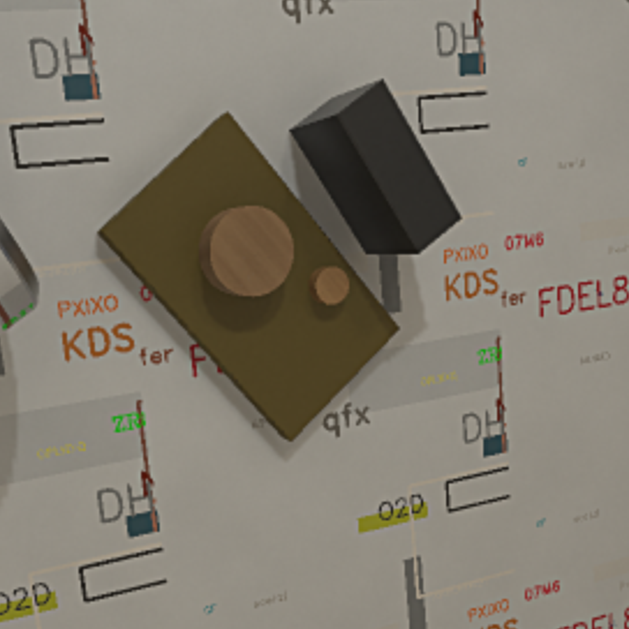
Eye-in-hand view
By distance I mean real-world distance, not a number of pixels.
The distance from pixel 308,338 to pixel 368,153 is 7.2 centimetres.
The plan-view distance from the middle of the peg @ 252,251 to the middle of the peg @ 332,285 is 3.6 centimetres.
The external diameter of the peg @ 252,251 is 3.1 centimetres.
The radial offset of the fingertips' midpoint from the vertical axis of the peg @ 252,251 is 8.4 centimetres.
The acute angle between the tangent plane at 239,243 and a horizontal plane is 0 degrees.
